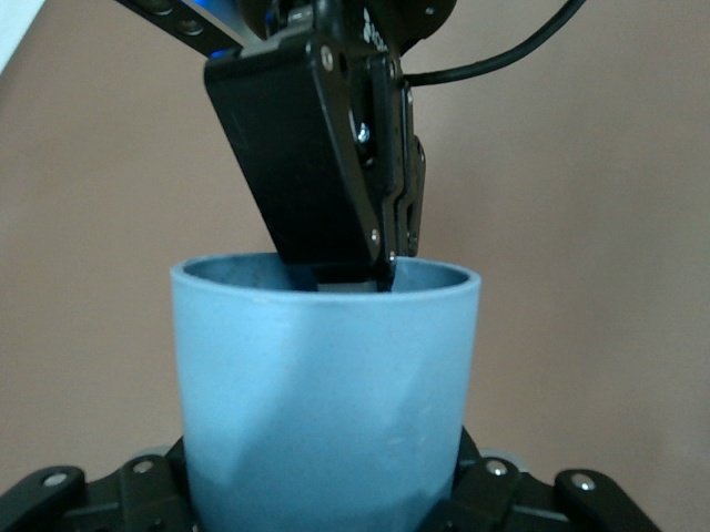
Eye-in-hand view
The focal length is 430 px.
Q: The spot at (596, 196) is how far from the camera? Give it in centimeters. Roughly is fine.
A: about 49 centimetres
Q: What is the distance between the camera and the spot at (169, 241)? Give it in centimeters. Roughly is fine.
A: about 48 centimetres
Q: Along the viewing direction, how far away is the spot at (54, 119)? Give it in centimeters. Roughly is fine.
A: about 49 centimetres
